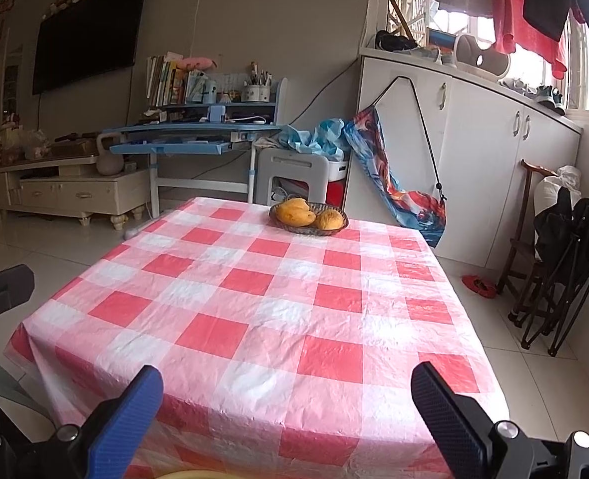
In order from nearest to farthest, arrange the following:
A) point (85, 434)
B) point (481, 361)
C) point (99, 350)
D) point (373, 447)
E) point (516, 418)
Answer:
point (85, 434), point (373, 447), point (99, 350), point (481, 361), point (516, 418)

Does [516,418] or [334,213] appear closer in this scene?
[334,213]

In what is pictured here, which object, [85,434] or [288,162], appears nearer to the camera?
[85,434]

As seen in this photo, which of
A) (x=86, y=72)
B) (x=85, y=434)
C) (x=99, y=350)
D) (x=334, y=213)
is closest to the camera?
(x=85, y=434)

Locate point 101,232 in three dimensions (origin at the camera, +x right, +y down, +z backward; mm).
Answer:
(-1099, -73, -1507)

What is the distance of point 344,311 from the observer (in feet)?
1.086

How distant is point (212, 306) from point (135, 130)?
1232 millimetres

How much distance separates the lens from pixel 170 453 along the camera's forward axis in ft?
0.879

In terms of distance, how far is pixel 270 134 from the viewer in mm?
1490

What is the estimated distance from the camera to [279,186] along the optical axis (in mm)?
1457

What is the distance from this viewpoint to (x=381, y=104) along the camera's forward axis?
1230 millimetres

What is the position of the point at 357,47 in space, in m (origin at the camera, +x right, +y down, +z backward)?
(0.329, -1.011, -1.353)

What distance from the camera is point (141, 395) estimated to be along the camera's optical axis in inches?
3.33

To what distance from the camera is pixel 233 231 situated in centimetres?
51.7

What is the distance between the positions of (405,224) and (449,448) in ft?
4.430

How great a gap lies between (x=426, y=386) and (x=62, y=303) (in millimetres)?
359

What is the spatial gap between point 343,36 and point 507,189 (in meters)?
1.117

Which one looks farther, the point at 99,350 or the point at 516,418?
the point at 516,418

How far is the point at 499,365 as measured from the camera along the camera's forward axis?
33.61 inches

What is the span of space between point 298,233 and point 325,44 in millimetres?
1335

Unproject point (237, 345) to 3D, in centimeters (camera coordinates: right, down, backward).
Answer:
(-5.2, 9.4, -26.0)

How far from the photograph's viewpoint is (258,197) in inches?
59.02

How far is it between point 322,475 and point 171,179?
64.59 inches
